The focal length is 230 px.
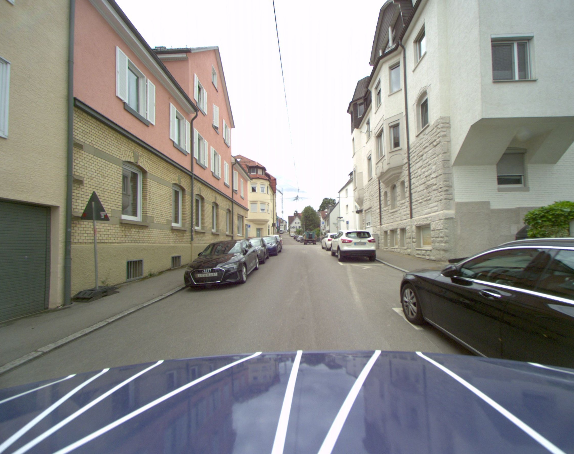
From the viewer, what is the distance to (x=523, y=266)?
185 centimetres

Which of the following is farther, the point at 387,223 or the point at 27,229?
the point at 387,223

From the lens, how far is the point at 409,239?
11776 mm

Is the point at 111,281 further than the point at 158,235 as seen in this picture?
No

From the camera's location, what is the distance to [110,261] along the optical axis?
7.21 metres

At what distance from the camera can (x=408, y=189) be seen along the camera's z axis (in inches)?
475

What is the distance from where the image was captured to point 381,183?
53.1ft

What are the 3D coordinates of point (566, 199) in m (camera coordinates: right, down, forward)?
(11.05, -1.10, 8.49)

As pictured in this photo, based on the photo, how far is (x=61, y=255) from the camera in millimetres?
5803

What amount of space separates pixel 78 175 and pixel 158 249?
3833 mm

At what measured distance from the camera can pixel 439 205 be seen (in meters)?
9.10

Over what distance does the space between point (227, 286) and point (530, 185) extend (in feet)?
39.3

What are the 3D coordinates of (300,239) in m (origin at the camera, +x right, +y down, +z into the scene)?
(3.89, 3.31, 61.99)

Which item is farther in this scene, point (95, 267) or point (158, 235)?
point (158, 235)

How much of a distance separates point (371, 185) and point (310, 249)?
766 centimetres

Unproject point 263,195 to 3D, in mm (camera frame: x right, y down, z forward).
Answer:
(-3564, -4873, 36957)

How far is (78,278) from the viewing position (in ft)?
20.4

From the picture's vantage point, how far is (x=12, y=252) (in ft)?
16.8

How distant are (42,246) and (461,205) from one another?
42.2 feet

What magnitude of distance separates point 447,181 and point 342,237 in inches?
194

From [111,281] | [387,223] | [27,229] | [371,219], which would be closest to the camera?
[27,229]

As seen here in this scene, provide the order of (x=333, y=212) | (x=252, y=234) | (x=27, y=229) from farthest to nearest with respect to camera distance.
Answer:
(x=333, y=212) → (x=252, y=234) → (x=27, y=229)

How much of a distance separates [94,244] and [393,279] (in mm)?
8886
